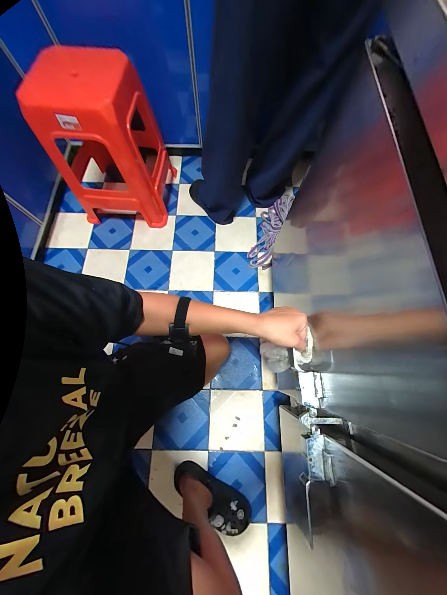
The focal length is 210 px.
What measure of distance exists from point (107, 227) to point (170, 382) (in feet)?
2.73

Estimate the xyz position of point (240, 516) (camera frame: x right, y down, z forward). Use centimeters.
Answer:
(5.3, 68.6, 66.5)

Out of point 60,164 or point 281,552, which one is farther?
point 60,164

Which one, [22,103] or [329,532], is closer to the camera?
[22,103]

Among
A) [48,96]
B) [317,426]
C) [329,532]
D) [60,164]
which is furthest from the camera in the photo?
[60,164]

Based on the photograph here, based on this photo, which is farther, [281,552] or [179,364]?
[281,552]

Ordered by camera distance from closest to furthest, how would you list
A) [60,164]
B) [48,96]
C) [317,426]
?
[317,426], [48,96], [60,164]

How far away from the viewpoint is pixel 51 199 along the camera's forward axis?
42.26 inches

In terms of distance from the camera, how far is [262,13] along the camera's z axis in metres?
0.52

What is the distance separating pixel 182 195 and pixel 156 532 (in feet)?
3.96

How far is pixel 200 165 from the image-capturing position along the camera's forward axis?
3.711 feet

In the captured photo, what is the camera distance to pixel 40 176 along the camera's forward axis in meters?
1.02

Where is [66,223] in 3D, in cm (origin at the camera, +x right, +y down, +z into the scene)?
(-80.8, -38.2, 109.2)

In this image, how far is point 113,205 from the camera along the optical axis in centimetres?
93.6

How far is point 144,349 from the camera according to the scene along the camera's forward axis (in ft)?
2.09

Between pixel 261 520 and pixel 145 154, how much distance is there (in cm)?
174.9

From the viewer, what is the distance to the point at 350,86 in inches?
23.95

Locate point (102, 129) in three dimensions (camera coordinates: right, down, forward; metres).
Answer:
(-0.371, -0.516, 0.652)

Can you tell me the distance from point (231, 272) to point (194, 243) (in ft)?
0.79

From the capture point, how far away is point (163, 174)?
3.611 feet

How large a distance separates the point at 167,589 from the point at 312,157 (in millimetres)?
1194

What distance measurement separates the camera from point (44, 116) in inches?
25.63

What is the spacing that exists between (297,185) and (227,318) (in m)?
0.84
